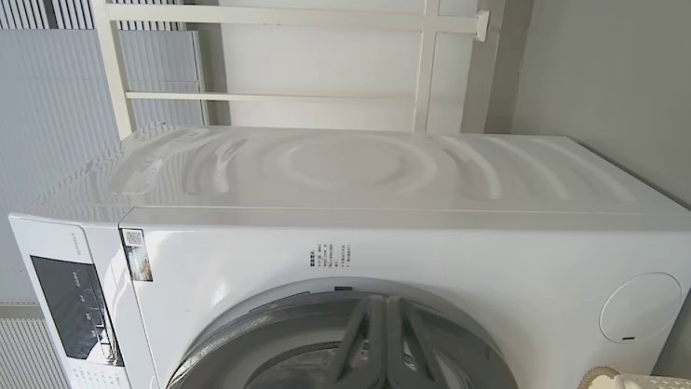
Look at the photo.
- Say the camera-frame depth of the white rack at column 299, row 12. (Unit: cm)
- It's 113.5 cm away.
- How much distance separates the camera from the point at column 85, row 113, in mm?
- I'd estimate 1358 mm.
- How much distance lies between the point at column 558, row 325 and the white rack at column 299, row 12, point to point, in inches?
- Roughly 36.4 in in a straight line.
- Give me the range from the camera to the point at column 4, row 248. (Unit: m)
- That's 1.508 m.
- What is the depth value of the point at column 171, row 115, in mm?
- About 1298 mm.
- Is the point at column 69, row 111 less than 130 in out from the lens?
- yes
